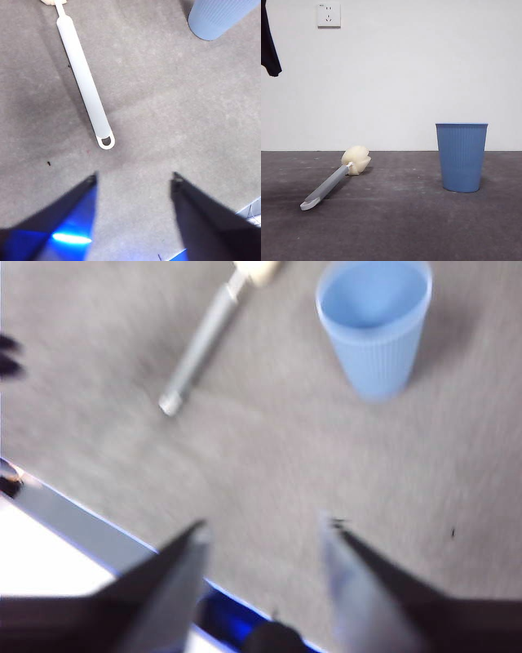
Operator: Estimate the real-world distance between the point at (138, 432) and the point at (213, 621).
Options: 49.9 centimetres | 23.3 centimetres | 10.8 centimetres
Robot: 23.3 centimetres
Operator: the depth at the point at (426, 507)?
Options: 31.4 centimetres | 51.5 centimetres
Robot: 31.4 centimetres
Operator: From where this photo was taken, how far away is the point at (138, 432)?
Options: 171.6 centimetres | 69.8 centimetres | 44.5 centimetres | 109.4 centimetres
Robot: 44.5 centimetres
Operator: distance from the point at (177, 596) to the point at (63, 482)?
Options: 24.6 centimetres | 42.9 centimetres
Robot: 42.9 centimetres
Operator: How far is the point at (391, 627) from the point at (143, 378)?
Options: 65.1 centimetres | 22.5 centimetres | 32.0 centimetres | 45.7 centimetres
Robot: 45.7 centimetres
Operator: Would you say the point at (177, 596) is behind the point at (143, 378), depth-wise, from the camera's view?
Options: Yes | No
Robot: No
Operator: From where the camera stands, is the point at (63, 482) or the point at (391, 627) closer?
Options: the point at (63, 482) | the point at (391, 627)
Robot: the point at (391, 627)
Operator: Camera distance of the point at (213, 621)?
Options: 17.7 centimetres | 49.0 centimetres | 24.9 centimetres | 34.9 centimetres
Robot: 34.9 centimetres
